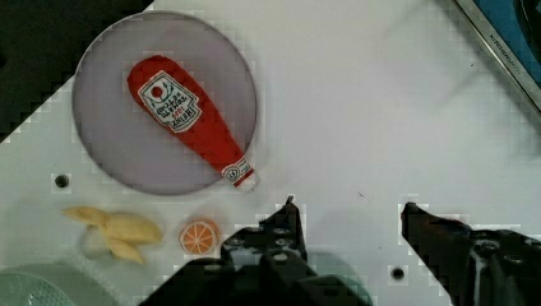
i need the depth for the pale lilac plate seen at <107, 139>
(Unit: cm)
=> ~51.5 cm.
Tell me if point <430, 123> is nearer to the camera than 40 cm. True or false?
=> False.
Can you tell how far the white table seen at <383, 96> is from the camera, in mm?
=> ~528 mm.
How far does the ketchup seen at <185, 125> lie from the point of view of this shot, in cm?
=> ~48.2 cm.
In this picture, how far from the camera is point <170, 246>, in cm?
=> ~52.1 cm.
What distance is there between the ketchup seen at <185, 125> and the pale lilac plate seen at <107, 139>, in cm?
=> ~11.5 cm.
